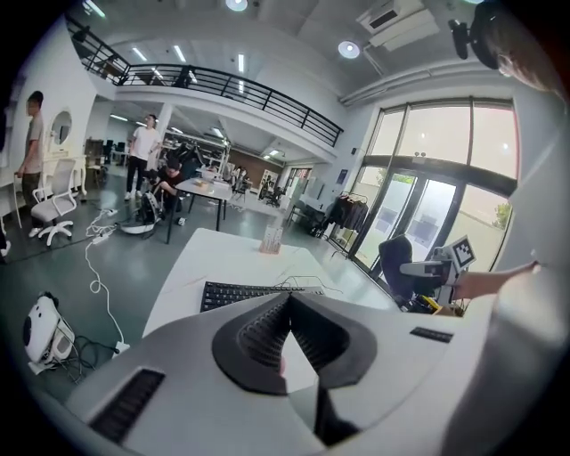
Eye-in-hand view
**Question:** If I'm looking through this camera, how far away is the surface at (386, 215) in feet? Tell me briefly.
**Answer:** The surface at (386, 215) sits about 8.3 feet away.

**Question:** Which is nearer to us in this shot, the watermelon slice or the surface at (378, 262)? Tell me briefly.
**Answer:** I can't tell, because I don't see any watermelon slice.

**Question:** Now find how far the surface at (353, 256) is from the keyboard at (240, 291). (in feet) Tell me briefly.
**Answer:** Close to 10.9 feet.

